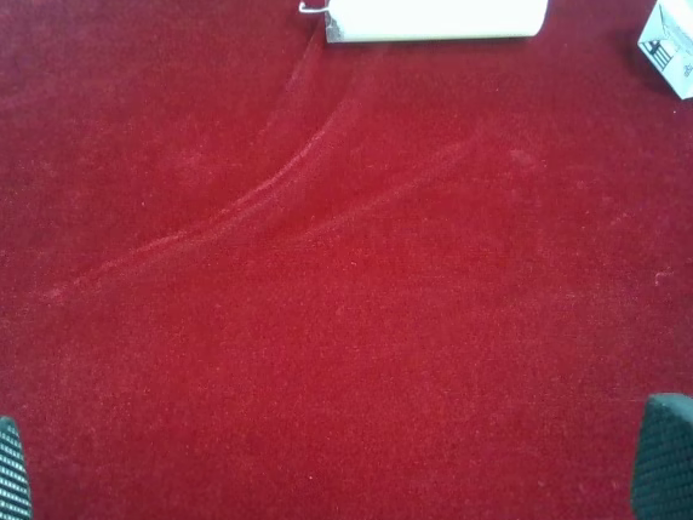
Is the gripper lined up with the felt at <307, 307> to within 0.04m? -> no
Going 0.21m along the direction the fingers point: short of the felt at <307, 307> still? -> yes
